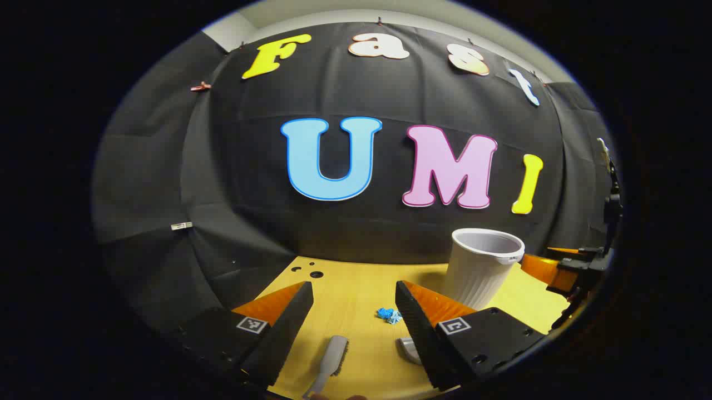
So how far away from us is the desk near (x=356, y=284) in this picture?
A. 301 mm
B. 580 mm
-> B. 580 mm
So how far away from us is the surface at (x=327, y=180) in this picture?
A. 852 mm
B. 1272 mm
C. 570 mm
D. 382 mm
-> C. 570 mm
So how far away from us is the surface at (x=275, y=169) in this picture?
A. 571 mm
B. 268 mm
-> A. 571 mm
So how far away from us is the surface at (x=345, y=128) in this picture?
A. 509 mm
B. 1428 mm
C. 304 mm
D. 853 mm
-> A. 509 mm
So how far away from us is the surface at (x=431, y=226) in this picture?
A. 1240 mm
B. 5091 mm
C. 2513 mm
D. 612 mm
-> D. 612 mm
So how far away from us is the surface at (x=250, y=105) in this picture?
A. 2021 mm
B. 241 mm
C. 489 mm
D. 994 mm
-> C. 489 mm
